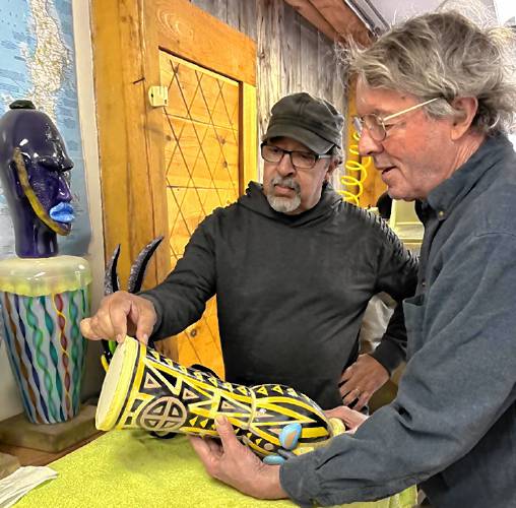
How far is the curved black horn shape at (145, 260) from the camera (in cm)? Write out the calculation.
Opposite edges: (157, 237), (132, 293)
Actual span ≈ 13.7 cm
Apparent span = √((157 - 132)² + (293 - 237)²) = 61 px
Focal length ≈ 480 px
Depth = focal length × actual span / apparent span = 480 × 13.7 / 61 = 107.8 cm
